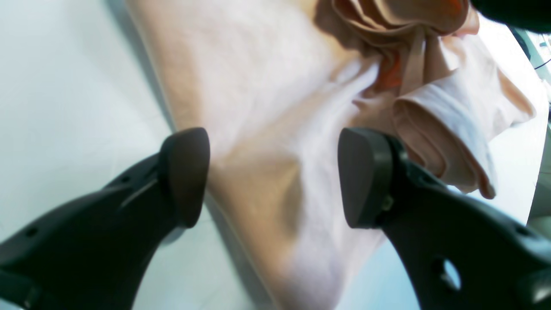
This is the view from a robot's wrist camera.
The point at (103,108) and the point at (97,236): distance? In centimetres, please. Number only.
8.5

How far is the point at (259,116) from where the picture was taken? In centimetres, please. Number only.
14.9

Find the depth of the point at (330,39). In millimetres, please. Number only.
194

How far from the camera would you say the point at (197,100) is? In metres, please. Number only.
0.132

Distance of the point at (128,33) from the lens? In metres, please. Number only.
0.131

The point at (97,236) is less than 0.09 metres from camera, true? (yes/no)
yes

